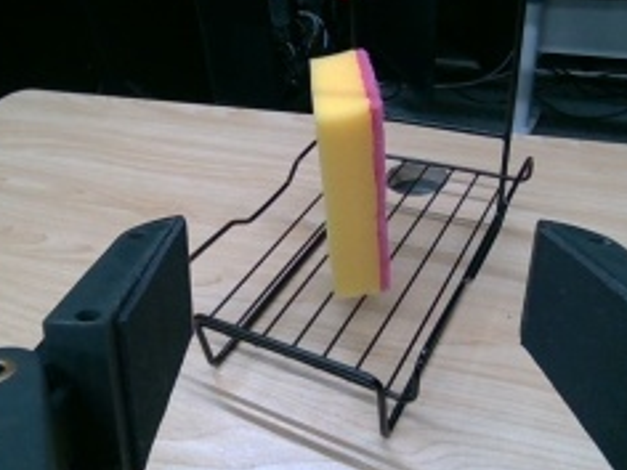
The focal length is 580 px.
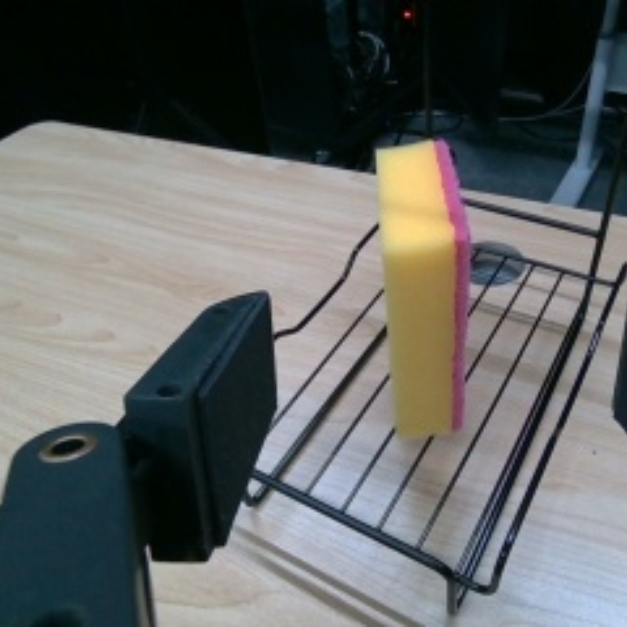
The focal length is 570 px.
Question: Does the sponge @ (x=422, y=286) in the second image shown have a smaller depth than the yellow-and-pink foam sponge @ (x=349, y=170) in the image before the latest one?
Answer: yes

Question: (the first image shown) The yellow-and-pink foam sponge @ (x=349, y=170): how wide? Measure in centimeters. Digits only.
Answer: 2.9

